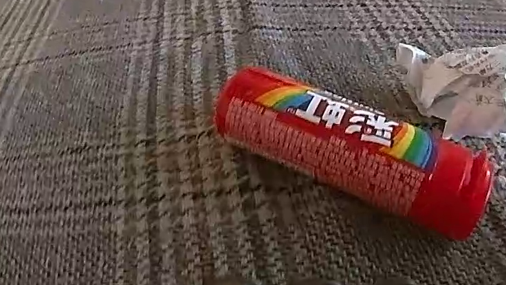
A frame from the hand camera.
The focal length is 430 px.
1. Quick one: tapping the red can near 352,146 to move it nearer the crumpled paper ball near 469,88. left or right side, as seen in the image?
Left
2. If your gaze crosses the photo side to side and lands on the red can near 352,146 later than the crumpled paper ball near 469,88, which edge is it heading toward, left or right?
Left
